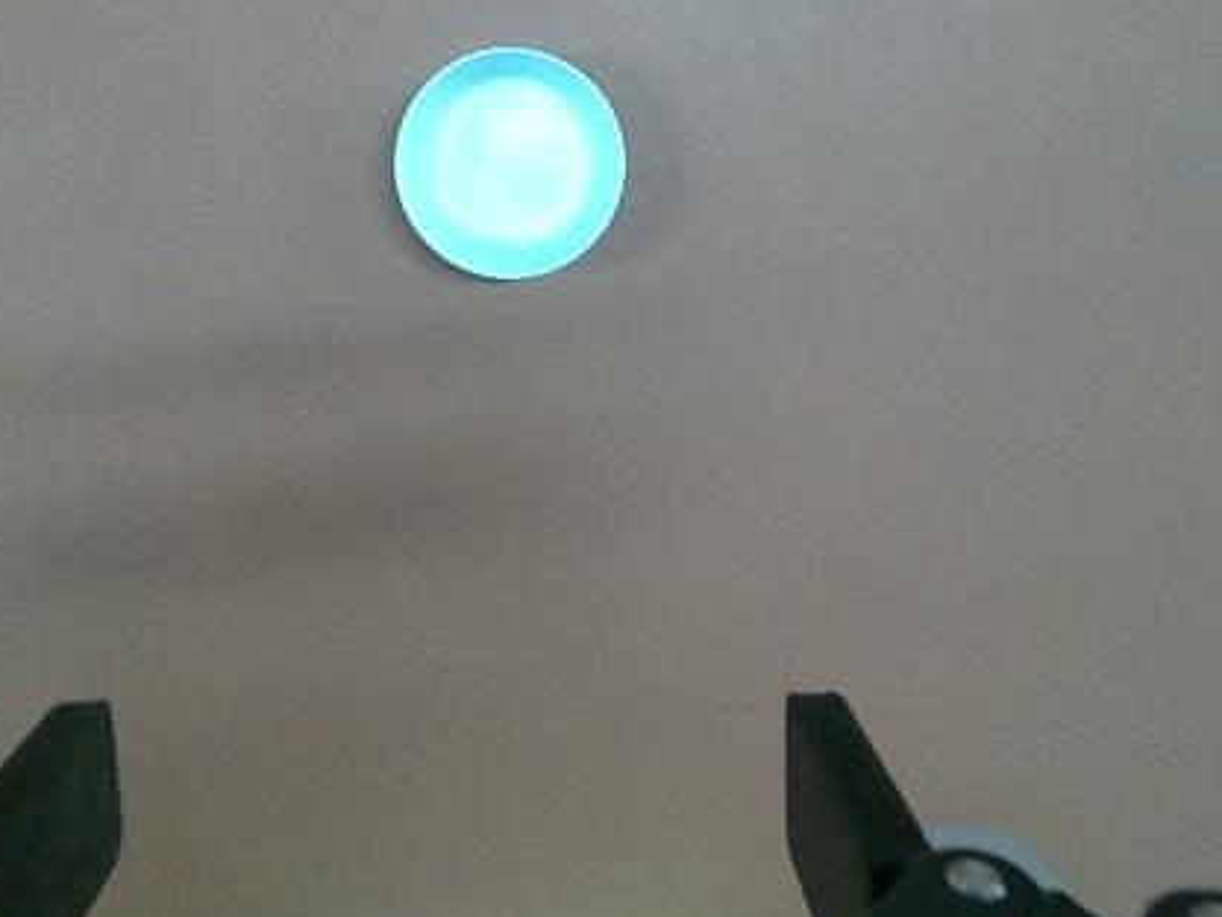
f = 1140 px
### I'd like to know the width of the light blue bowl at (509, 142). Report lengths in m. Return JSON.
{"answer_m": 0.122}

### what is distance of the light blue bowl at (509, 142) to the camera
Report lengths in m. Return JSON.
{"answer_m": 0.620}

